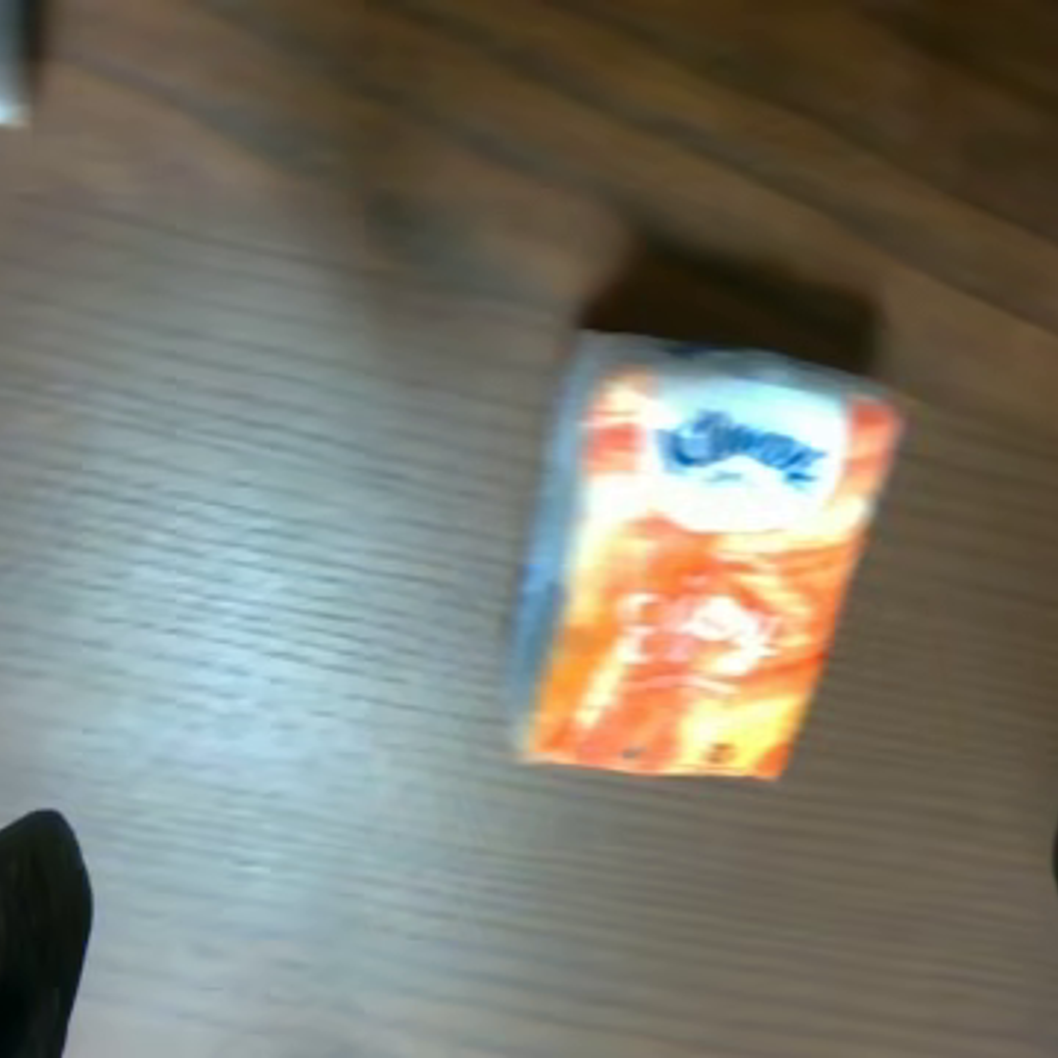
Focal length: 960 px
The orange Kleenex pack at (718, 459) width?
Around 54mm.
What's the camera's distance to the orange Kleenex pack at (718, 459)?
Around 151mm.
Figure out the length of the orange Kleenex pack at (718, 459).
Around 77mm.
